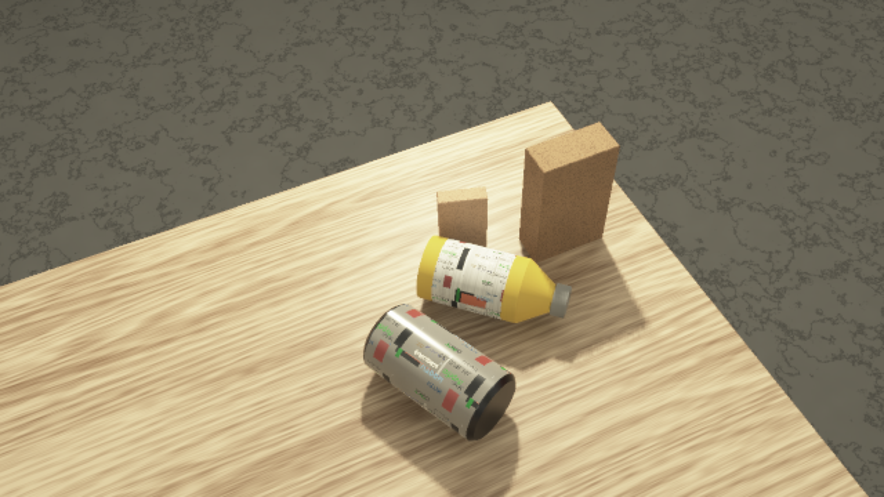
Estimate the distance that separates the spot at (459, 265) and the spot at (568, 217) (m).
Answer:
0.119
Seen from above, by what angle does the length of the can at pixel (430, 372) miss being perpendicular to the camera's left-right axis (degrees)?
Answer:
49
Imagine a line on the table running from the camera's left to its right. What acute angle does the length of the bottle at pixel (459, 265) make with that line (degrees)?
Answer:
19
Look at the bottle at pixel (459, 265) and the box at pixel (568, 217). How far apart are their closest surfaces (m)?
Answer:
0.026
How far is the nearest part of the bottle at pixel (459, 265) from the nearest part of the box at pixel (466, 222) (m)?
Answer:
0.004
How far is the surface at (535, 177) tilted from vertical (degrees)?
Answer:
0
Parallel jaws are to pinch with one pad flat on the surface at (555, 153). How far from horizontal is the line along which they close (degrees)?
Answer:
90
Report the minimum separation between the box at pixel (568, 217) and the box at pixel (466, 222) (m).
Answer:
0.035
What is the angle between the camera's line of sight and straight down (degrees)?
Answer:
38
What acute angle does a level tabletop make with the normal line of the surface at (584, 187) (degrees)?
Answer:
0
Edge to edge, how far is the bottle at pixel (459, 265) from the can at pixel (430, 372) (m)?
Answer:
0.023
